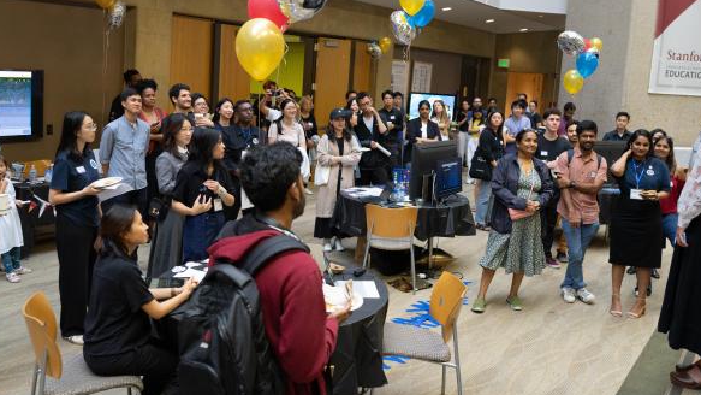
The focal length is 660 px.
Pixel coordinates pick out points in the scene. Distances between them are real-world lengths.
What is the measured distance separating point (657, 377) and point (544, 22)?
1271 centimetres

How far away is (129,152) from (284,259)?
3.75 m

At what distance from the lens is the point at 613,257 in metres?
5.62

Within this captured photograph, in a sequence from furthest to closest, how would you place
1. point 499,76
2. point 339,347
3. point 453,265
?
1. point 499,76
2. point 453,265
3. point 339,347

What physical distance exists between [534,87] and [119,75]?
13.8 metres

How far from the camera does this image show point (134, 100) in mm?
5156

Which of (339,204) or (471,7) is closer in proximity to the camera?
(339,204)

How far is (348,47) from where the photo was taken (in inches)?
559

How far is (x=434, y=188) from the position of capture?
6204 mm

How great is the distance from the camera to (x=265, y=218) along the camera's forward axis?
2062 mm

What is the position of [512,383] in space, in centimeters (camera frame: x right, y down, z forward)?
(106, 121, 441)

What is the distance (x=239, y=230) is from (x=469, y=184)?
10541 mm

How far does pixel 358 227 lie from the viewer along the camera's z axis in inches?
249

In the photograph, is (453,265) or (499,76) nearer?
(453,265)

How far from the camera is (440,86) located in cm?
1812

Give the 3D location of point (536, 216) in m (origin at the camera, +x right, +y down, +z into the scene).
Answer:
(1.57, 0.16, 5.64)

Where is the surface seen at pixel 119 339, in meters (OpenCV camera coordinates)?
(-1.08, 0.66, 3.09)

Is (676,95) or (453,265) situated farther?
(676,95)

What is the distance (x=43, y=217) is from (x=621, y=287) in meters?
5.67

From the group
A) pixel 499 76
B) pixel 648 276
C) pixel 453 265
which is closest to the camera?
pixel 648 276

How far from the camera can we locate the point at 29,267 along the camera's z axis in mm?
6137

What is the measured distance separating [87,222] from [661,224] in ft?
14.9

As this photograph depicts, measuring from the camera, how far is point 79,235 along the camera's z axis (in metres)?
4.40
